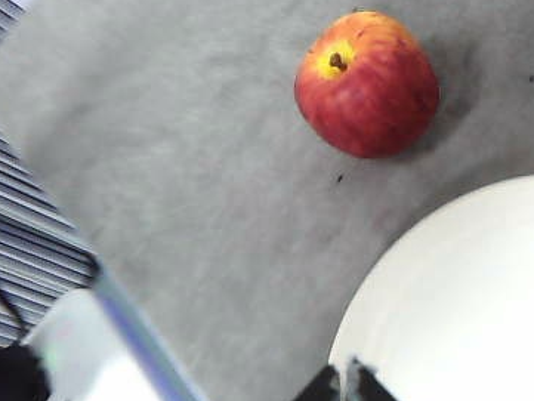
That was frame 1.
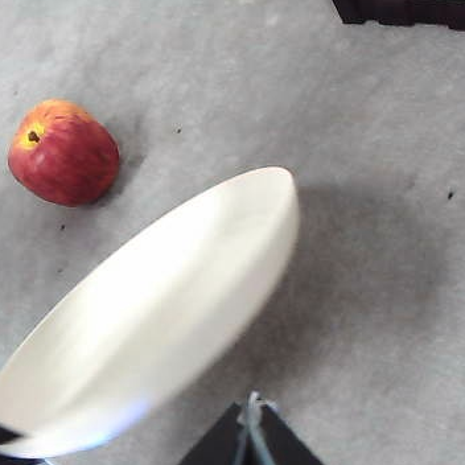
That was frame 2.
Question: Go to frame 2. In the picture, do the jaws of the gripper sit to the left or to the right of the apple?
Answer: right

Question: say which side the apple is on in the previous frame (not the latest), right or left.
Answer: right

